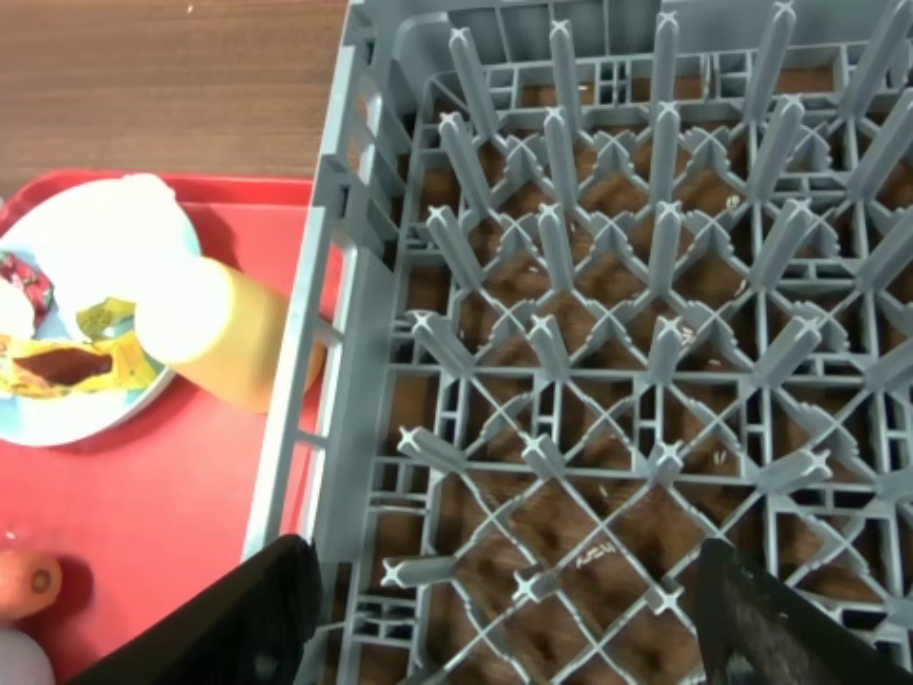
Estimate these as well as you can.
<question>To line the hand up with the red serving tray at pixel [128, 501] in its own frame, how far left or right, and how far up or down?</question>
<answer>22.6 cm left; 17.1 cm down</answer>
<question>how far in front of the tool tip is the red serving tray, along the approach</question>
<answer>22.3 cm</answer>
